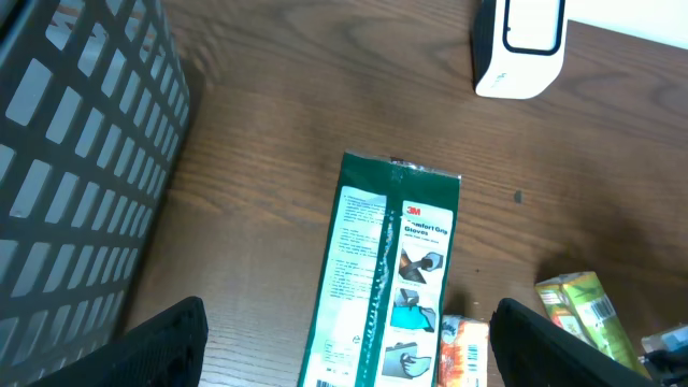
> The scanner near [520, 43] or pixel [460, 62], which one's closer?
Of the scanner near [520, 43] and pixel [460, 62], the one nearer the lens is the scanner near [520, 43].
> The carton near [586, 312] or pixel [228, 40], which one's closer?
Of the carton near [586, 312] and pixel [228, 40], the one nearer the lens is the carton near [586, 312].
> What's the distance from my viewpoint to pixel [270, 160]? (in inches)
The estimated depth of pixel [270, 160] from the camera is 15.2 inches.
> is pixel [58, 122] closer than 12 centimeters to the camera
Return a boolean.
false
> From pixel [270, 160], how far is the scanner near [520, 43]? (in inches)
The segment joining pixel [270, 160] and the scanner near [520, 43] has a length of 12.1 inches.
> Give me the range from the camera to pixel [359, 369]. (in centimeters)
The range from the camera to pixel [359, 369] is 33.9 centimeters.
